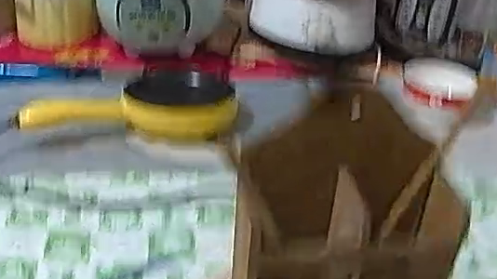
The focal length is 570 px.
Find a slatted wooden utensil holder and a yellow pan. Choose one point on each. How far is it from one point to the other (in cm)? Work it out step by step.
Slatted wooden utensil holder: at (353, 223), depth ≈ 33.9 cm
Yellow pan: at (177, 106), depth ≈ 70.0 cm
Offset across the image ≈ 14.8 cm
Depth offset = 70.0 - 33.9 = 36.1 cm
Straight-line distance = √(offset across the image² + depth offset²) = √(14.8² + 36.1²) = 39.0 cm
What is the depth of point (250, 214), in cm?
31.9
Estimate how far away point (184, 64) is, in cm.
93.3
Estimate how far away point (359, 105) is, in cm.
35.0
